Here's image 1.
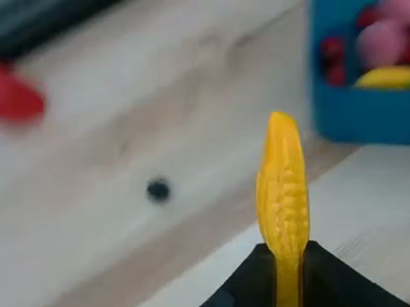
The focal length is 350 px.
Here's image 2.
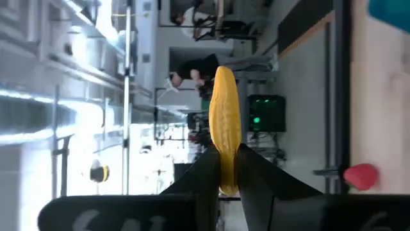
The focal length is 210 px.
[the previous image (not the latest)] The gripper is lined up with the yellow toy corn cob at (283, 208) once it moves 0 centimeters to the left and 2 centimeters up.
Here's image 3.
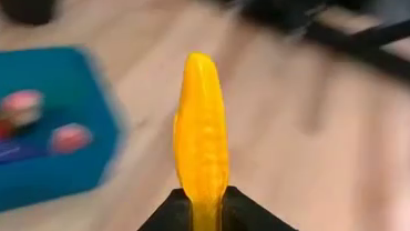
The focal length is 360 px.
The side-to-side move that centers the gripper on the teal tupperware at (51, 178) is 10 centimeters to the left.
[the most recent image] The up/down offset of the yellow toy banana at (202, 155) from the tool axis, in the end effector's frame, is 2 centimeters up.
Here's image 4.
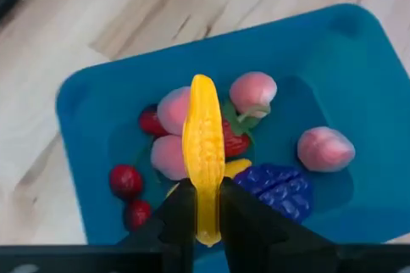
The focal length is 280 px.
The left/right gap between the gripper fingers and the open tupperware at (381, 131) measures 12 centimeters to the right.
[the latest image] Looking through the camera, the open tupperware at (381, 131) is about 17 centimeters away.
